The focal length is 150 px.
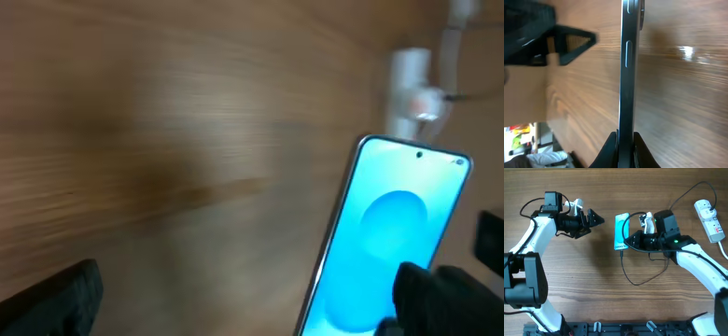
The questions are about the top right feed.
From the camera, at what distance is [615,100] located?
0.31 metres

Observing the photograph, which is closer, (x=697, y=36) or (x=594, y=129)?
(x=697, y=36)

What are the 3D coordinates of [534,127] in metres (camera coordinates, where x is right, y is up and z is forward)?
(-1.059, -0.564, 2.042)

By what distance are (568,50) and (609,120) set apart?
0.17 metres

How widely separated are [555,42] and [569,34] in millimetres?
27

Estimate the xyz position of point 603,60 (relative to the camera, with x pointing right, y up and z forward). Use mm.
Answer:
(-27, 52, 340)

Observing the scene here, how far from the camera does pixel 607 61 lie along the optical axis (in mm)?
327

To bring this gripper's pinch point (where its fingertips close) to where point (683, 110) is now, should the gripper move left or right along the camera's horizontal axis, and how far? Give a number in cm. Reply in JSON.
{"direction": "right", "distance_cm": 8.1}

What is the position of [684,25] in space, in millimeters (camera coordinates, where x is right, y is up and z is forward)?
(86, 73, 183)

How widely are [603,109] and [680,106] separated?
19.9 centimetres

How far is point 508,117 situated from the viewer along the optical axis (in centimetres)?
74.4

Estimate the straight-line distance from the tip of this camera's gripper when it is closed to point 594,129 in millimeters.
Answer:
318

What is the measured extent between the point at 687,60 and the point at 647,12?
0.338ft

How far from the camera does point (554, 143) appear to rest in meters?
2.33

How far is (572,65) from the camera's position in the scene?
1.609 ft

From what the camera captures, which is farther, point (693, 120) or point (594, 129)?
point (594, 129)

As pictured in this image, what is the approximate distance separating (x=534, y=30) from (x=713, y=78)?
185 millimetres

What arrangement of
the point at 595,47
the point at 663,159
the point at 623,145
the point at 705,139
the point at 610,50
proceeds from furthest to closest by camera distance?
the point at 595,47
the point at 610,50
the point at 663,159
the point at 705,139
the point at 623,145

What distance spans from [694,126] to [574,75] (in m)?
0.39

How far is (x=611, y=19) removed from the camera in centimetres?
30.6

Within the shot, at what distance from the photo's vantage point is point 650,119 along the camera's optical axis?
0.24m

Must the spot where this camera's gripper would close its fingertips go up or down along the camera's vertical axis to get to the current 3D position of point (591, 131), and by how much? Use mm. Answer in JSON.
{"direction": "down", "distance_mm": 92}

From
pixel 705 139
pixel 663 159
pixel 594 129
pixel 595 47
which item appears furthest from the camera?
pixel 594 129

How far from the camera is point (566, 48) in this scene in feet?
0.79

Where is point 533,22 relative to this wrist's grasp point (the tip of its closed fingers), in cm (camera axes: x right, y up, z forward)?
(-7.9, 8.9, 4.3)

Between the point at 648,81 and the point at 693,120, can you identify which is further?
the point at 648,81

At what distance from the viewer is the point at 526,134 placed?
2.13 meters
